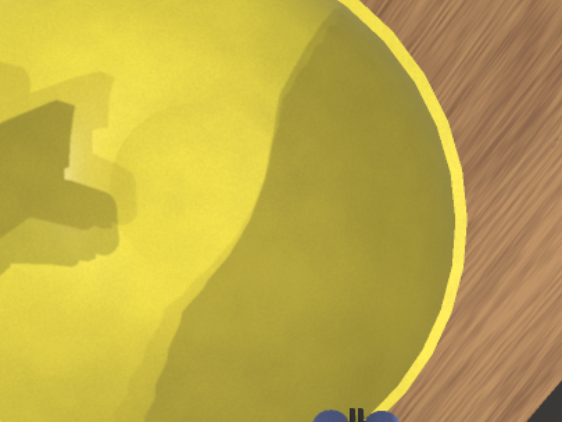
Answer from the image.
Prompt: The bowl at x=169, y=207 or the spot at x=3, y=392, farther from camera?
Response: The bowl at x=169, y=207

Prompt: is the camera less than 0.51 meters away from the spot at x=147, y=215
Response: Yes

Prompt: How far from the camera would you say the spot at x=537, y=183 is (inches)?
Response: Approx. 9.8 inches

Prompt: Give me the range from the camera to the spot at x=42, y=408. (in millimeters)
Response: Approx. 218 millimeters

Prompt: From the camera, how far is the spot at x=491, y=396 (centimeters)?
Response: Approx. 26.8 centimeters

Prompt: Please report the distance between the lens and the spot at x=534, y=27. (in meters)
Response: Approx. 0.237 meters

